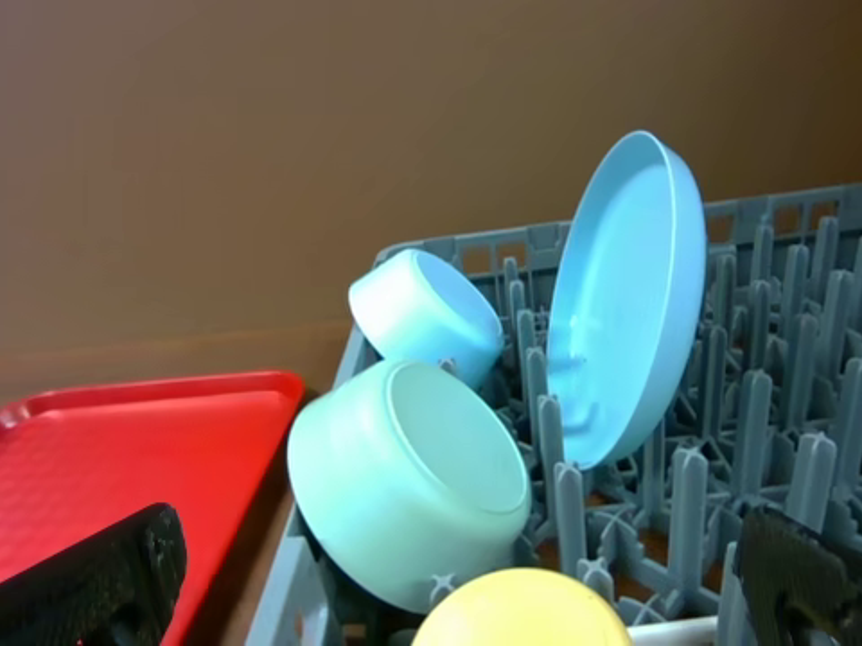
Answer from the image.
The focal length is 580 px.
The lateral correction needed for the cup at pixel (404, 460) is to the left.
From where the picture was taken, the cup at pixel (404, 460) is about 23.1 centimeters away.
